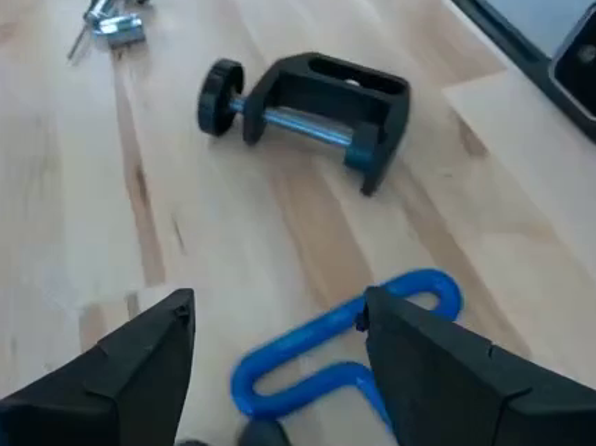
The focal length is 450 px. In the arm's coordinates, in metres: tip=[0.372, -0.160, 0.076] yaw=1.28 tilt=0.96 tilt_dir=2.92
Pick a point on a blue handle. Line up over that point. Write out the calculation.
Blue handle: pixel (313, 337)
Where the gripper would land: (289, 394)
Offset right in the image ≈ 0.011 m
Offset up in the image ≈ 0.023 m
Image right, in the arm's axes = (cos(yaw), sin(yaw)) = (cos(1.28), sin(1.28)) = (0.287, 0.958)
Image up, in the arm's axes = (-sin(yaw), cos(yaw)) = (-0.958, 0.287)
Move = offset right * image right + offset up * image up = 0.011 * (0.287, 0.958) + 0.023 * (-0.958, 0.287) = (-0.019, 0.017) m
New position = tip + move = (0.372, -0.160) + (-0.019, 0.017) = (0.353, -0.143) m
Length of the move = sqrt((-0.019)^2 + 0.017^2) = 0.025 m
Lined up already (within 0.02 m)? 0.025 >= 0.02, so no
